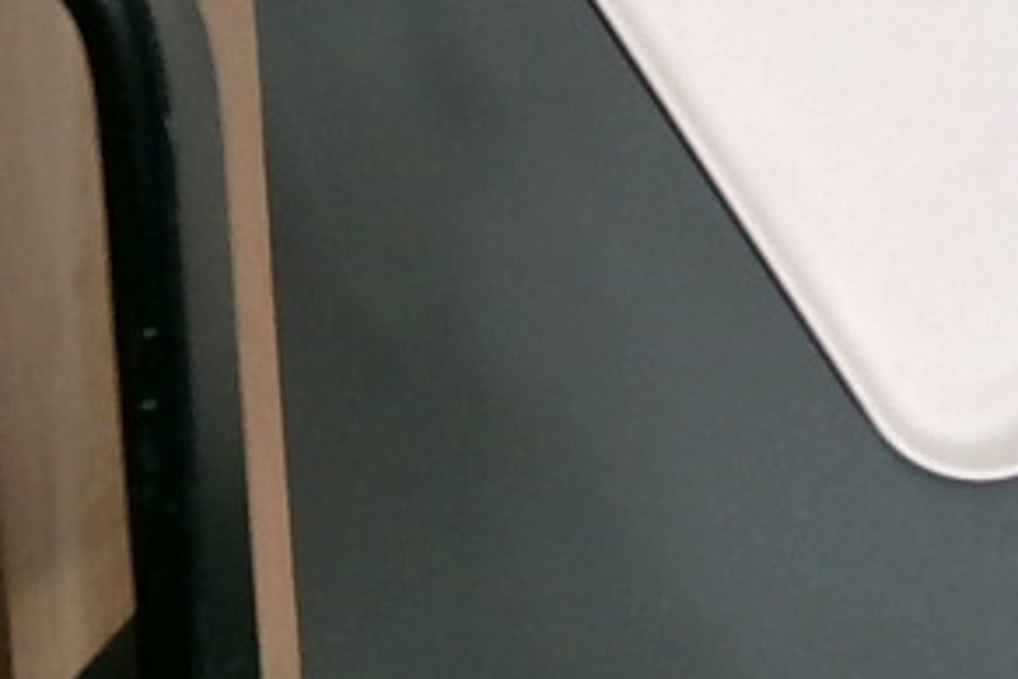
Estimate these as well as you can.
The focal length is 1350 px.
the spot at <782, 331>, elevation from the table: 0.0 cm.
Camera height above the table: 38.7 cm.
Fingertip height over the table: 24.0 cm.
